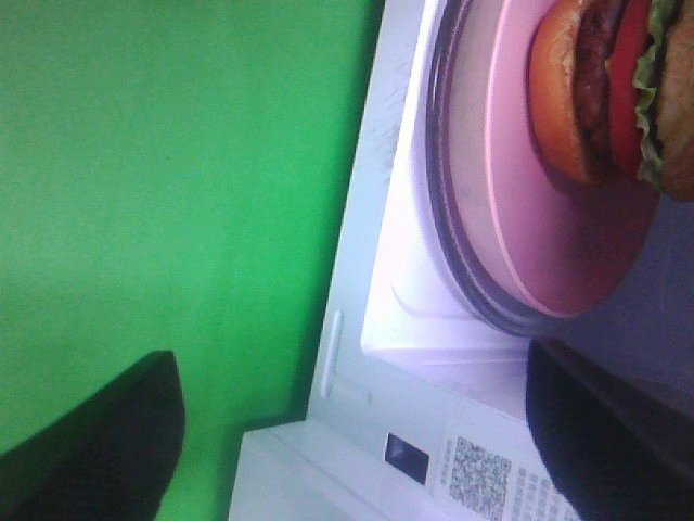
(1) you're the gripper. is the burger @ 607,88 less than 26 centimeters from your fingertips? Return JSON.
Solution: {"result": true}
